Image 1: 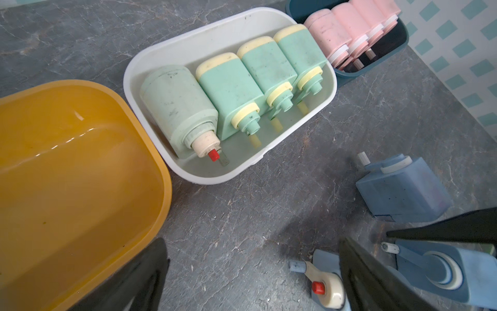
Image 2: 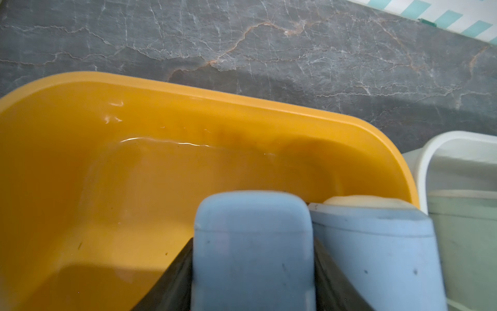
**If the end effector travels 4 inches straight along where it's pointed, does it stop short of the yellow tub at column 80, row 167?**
No.

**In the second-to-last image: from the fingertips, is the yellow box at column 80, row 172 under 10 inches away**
Yes.

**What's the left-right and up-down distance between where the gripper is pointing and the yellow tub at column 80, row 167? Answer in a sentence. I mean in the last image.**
Move 5.1 inches left and 0.7 inches up to align with the yellow tub at column 80, row 167.

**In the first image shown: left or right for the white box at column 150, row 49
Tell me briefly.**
left

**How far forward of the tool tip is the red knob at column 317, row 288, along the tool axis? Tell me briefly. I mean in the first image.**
1.1 inches forward.

